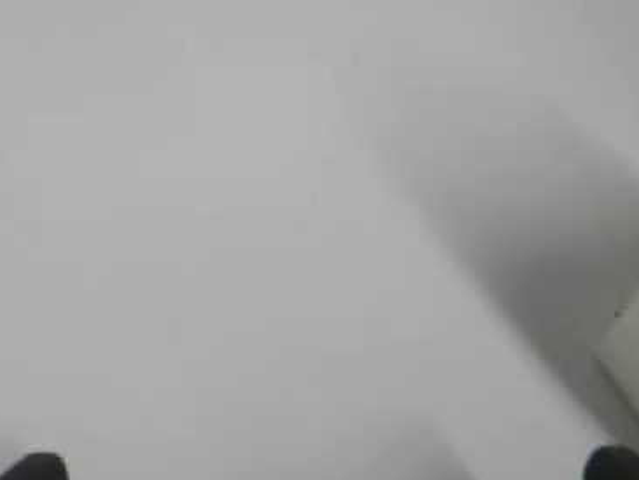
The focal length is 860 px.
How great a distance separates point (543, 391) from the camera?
0.510 feet

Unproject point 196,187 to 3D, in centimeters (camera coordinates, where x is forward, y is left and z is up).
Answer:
(17.4, 2.5, 1.1)

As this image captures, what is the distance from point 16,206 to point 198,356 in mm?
47

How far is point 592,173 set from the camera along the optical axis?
0.657ft

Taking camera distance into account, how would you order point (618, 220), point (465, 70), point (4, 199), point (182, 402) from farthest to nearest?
point (465, 70), point (618, 220), point (4, 199), point (182, 402)

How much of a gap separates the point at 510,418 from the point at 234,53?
0.109m

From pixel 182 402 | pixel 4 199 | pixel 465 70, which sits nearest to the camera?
pixel 182 402

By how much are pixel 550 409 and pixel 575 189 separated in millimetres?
61

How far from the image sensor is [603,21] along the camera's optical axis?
0.248m

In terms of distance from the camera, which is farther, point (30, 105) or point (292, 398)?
point (30, 105)

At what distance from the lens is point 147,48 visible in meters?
0.202

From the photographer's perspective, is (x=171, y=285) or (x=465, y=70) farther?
(x=465, y=70)

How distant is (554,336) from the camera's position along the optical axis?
0.165 meters

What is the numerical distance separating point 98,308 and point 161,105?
2.26 inches

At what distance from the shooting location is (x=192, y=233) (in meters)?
0.166

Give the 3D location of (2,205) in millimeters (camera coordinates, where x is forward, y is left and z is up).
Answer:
(161, 59, 7)

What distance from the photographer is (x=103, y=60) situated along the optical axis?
196mm

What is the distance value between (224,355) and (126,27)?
0.315ft

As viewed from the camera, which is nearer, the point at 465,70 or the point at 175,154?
the point at 175,154

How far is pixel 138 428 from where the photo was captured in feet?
0.444

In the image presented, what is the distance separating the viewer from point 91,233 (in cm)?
16.1

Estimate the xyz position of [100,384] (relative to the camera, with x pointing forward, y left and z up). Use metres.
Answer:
(0.139, 0.036, -0.024)

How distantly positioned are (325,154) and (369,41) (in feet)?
0.153
